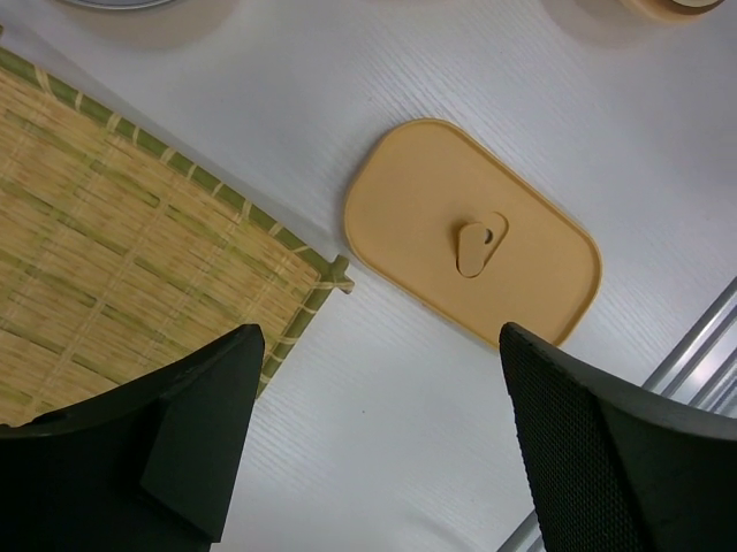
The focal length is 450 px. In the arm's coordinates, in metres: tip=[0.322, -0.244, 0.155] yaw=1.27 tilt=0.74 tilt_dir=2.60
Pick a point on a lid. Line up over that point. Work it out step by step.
Lid: at (443, 221)
Where the gripper would land: (339, 280)
Error right in the picture ≈ 0.071 m
Error up in the picture ≈ 0.032 m
Picture right, in the arm's axes = (cos(yaw), sin(yaw)) = (cos(1.27), sin(1.27)) = (0.296, 0.955)
Picture up, in the arm's axes = (-sin(yaw), cos(yaw)) = (-0.955, 0.296)
Move = error right * picture right + error up * picture up = 0.071 * (0.296, 0.955) + 0.032 * (-0.955, 0.296) = (-0.010, 0.077) m
Target = tip + move = (0.322, -0.244) + (-0.010, 0.077) = (0.312, -0.167) m
Distance to move = sqrt((-0.010)^2 + 0.077^2) = 0.078 m
Lined up to begin with (within 0.02 m)? 0.078 >= 0.02, so no
